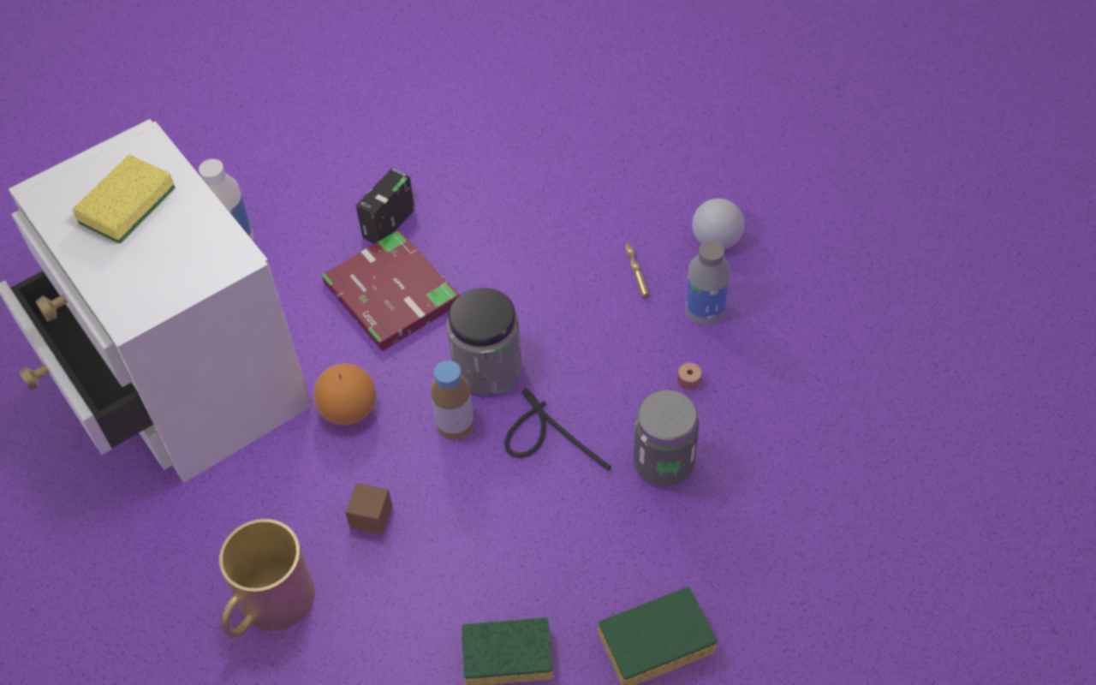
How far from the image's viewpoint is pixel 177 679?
146.2 cm

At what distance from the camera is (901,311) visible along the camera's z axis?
1.722m

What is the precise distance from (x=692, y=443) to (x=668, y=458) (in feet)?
0.103

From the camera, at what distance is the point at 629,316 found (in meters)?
1.729

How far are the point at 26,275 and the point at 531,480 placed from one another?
0.740 m

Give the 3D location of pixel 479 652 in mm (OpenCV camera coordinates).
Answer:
(-73, 328, 1442)

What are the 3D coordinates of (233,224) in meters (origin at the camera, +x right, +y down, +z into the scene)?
(-0.339, -0.127, 1.472)

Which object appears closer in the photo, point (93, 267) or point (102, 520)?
point (93, 267)

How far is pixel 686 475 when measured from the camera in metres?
1.575

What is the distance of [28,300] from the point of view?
1.598 m

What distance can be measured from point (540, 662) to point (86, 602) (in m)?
0.514

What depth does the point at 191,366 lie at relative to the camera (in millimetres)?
1473

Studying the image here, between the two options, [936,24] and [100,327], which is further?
[936,24]

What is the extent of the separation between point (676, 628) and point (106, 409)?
655mm

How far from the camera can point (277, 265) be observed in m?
1.792

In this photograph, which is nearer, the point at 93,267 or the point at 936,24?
the point at 93,267

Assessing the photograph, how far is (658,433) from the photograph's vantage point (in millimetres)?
1503
